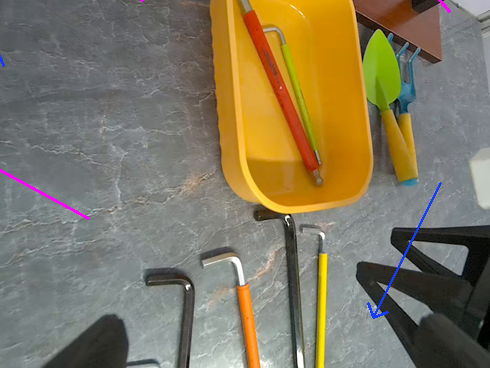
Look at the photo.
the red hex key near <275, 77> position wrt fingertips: right 1.1 centimetres, up 1.0 centimetres, forward 27.3 centimetres
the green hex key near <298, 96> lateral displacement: right 3.9 centimetres
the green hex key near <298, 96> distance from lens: 35.6 centimetres
